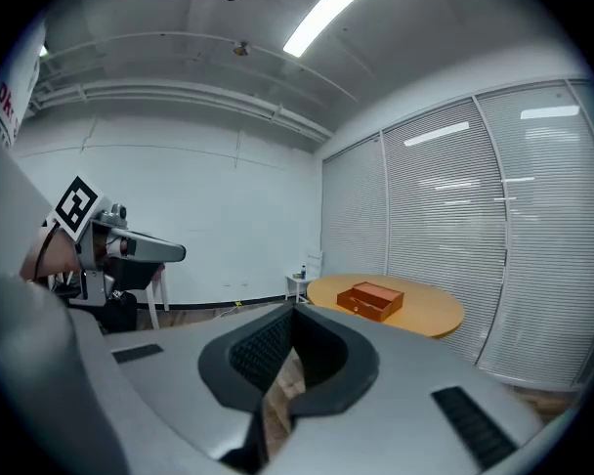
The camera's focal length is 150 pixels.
[request] Determine the distance from the point at (265, 264) to the box seen at (370, 300). Tell me briefly.
[reply] Close to 1.8 m.
[request] I need to know: is the box seen at (370, 300) over 1.6 m from the camera? (yes/no)
[reply] No
[request] What is the depth value of the point at (300, 199)? Tell me briefly.
[reply] The point at (300, 199) sits about 2.5 m away.
[request] At what distance from the camera does the point at (265, 264) appear? Tell me briefly.
[reply] Looks like 2.3 m.
[request] In this picture, how far from the camera is the point at (337, 196)? Tell me briefly.
[reply] Around 2.1 m.
[request] Length of the straight line joining the point at (300, 199) and the point at (337, 196)? Tell me briefly.
[reply] About 0.7 m apart.
[request] Is the point at (276, 168) less than 3.4 m away from where the picture was taken? (yes/no)
[reply] Yes
